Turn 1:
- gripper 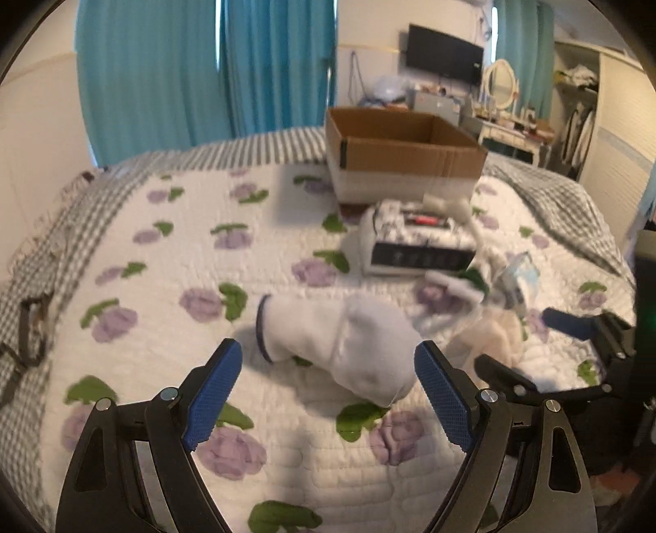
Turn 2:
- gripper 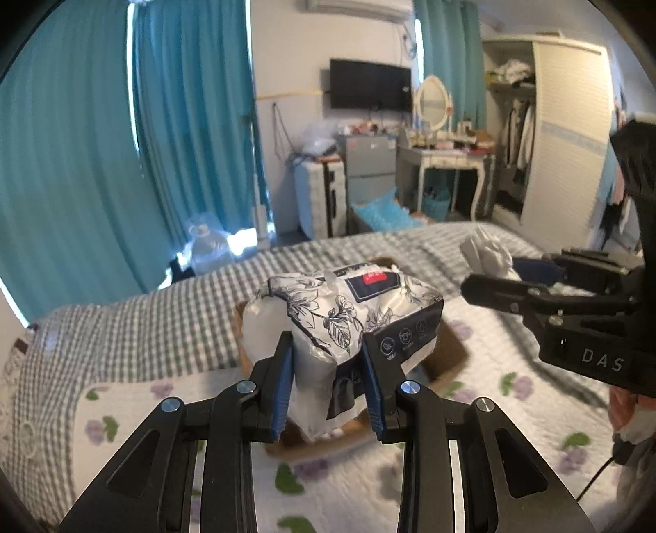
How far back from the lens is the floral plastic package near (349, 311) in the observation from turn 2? About 11.6 cm
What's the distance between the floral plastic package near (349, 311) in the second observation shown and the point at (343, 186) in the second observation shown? About 163.4 cm
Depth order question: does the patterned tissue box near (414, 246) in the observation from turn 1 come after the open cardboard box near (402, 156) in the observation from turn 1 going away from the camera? No
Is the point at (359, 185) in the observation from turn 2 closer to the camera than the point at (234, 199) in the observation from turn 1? No
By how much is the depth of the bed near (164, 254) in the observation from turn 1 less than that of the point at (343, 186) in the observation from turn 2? 135.7 cm
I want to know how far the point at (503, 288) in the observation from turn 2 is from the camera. About 10.7 cm
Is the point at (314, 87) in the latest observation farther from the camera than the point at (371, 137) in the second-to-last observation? Yes
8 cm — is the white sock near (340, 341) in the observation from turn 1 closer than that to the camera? No
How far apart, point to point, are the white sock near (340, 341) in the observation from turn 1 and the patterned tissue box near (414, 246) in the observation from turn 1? About 12.3 cm
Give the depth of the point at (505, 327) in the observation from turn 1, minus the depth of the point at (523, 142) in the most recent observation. -141.5 cm
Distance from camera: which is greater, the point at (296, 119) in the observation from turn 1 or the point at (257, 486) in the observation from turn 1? The point at (296, 119) in the observation from turn 1
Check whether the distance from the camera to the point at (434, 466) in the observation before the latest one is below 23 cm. Yes
